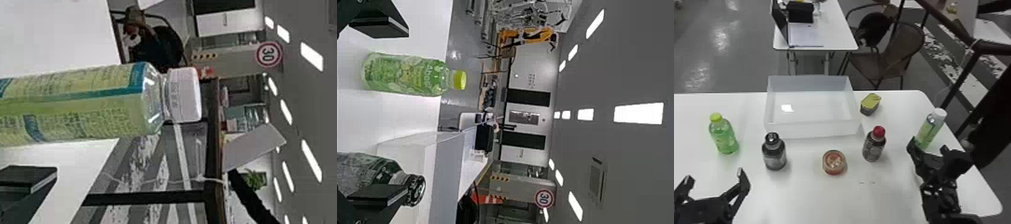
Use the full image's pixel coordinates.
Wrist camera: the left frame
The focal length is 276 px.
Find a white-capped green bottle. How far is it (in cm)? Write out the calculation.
Position in the image: (52, 107)
Edge pixels: (75, 72), (81, 139)
Size in pixels = sqrt((81 - 75)^2 + (139 - 72)^2) = 67 px
Actual size ≈ 4.9 cm
Distance = focal length * actual size / size in pixels = 276 * 4.9 / 67 = 20.2 cm
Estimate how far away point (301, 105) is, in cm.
586.6
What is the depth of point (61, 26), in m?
0.363
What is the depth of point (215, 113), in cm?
147.7
